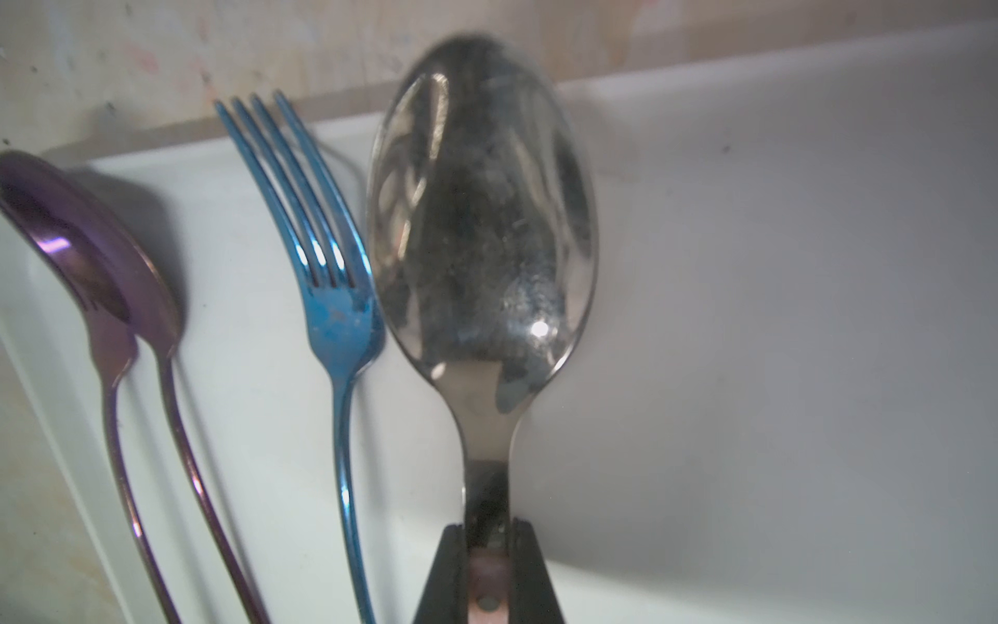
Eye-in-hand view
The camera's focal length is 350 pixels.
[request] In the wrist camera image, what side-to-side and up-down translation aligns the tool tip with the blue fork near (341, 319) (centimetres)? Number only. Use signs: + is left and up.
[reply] [+4.3, +4.9]
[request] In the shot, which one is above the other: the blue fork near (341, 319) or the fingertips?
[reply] the blue fork near (341, 319)
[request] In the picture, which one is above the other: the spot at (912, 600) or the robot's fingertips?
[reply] the robot's fingertips
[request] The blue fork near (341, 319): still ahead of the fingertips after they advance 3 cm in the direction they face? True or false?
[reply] false
